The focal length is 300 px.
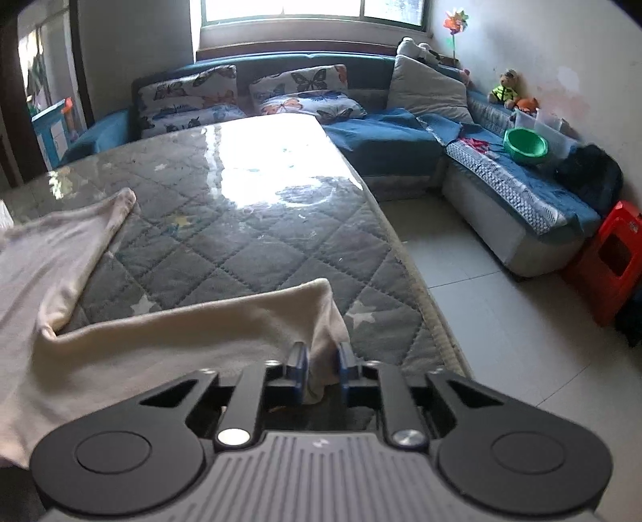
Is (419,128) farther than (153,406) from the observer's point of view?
Yes

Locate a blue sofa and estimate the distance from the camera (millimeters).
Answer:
[385, 136], 1303 millimeters

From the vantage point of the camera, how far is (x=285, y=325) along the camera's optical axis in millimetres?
161

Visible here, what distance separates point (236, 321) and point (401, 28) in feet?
9.974

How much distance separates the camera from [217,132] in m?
0.451

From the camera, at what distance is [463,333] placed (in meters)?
0.977

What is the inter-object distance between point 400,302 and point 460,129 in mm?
1632

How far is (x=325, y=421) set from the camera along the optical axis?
14.7 centimetres

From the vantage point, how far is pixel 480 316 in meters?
1.028

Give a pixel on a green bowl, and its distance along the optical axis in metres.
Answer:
(525, 145), 1.204 metres

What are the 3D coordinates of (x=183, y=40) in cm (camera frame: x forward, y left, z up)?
(126.7, 86.5, 148.9)

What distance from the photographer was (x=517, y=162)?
1.197m

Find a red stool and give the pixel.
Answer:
(614, 257)

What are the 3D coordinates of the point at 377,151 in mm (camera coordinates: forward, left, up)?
(1313, -268, 606)

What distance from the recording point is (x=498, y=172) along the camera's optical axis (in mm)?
1116

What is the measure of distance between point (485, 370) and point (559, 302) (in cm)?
63.4

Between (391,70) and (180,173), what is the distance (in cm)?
192.2

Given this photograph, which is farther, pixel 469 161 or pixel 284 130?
pixel 469 161

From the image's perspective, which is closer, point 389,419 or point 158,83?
point 389,419

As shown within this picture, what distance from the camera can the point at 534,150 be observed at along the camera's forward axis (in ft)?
3.837
